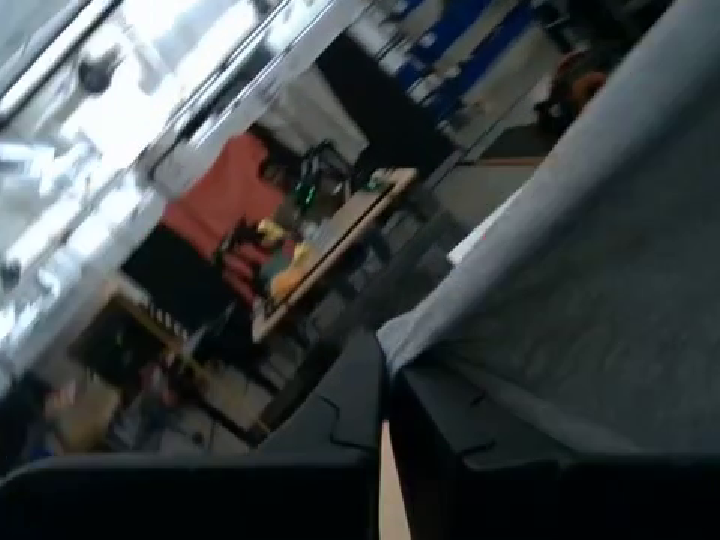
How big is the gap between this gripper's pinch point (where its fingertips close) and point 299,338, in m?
2.717

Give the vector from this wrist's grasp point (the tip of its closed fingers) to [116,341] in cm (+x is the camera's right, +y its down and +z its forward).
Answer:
(-139.2, 38.5, 259.3)

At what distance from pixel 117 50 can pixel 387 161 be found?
232.8cm

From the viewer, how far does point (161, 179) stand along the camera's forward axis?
381.3cm

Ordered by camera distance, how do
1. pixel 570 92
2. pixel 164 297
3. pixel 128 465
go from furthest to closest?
pixel 164 297 > pixel 570 92 > pixel 128 465

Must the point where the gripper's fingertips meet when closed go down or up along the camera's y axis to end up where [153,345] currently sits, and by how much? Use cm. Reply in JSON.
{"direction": "down", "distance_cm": 41.4}

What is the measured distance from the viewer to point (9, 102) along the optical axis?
6.745 feet

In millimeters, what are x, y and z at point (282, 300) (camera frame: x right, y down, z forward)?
(-422, 168, 2640)

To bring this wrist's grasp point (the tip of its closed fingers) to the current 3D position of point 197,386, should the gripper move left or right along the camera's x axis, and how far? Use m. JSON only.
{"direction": "left", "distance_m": 0.986}

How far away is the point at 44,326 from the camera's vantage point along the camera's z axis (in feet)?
11.504

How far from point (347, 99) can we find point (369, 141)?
418 mm

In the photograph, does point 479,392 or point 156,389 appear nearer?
point 479,392

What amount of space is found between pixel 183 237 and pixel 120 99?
128.5cm

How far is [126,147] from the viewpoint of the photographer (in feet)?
12.225

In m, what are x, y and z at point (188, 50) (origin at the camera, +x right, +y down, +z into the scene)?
(-1.393, -1.782, 3.889)

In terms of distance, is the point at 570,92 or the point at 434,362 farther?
the point at 570,92

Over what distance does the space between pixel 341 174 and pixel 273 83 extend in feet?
4.540

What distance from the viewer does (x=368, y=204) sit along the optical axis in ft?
8.822

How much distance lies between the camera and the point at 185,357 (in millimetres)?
2801

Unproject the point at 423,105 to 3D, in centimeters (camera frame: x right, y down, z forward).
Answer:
(56.8, -147.0, 437.2)

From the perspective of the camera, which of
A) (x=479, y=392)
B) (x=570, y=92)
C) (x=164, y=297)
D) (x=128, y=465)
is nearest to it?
(x=128, y=465)

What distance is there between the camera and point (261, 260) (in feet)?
10.412

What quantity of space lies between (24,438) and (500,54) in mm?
4884

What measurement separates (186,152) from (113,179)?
59.8cm

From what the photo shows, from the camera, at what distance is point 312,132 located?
4.143 meters

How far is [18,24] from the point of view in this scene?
2.892 m
